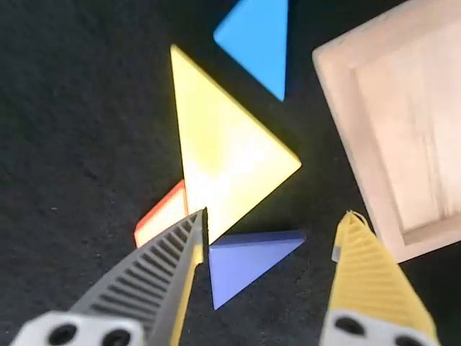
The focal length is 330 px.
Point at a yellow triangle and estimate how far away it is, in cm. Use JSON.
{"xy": [224, 159], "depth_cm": 13.2}
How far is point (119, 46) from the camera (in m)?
0.112
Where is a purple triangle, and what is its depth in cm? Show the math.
Location: (245, 260)
Edge pixels: (231, 235), (261, 274)
Size in the image = √((261 − 231)² + (274 − 235)²) = 49 px
Physical size ≈ 2.5 cm
Depth = focal length × physical size ÷ size in the image = 330 × 2.5 ÷ 49 = 16.8 cm
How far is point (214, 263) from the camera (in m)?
0.156
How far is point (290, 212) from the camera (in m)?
0.155
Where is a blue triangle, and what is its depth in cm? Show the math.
Location: (256, 37)
Edge pixels: (221, 48), (286, 50)
Size in the image = √((286 − 221)² + (50 − 48)²) = 65 px
Physical size ≈ 2.2 cm
Depth = focal length × physical size ÷ size in the image = 330 × 2.2 ÷ 65 = 11.2 cm
